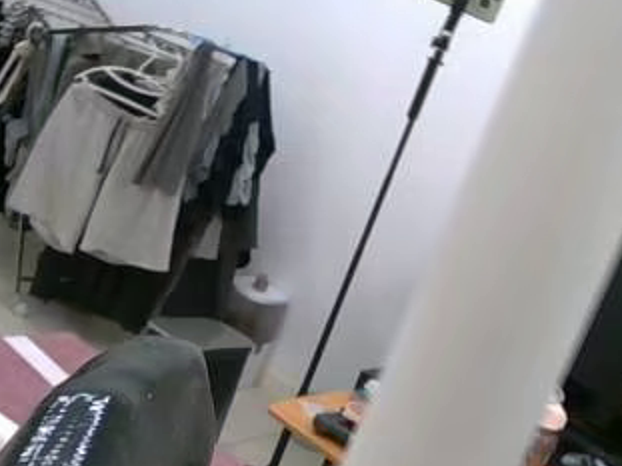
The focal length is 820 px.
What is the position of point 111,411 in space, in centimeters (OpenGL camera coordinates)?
(-1.8, -1.6, -7.3)

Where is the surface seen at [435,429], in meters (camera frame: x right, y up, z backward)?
(0.026, -0.040, -0.164)

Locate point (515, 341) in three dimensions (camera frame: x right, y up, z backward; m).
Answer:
(0.041, -0.022, -0.161)

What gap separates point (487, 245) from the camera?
16.2 cm

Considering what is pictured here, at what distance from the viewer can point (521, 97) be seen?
0.162 meters

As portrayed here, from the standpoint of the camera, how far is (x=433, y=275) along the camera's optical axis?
17.2 centimetres

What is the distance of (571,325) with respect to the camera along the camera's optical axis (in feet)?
0.533

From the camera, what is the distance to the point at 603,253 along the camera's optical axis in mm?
161

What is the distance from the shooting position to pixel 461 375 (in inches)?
6.41

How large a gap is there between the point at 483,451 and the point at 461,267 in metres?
0.038

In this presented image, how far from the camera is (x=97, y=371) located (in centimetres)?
8.3

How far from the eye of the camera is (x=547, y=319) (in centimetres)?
16.0

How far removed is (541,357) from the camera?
0.530 ft
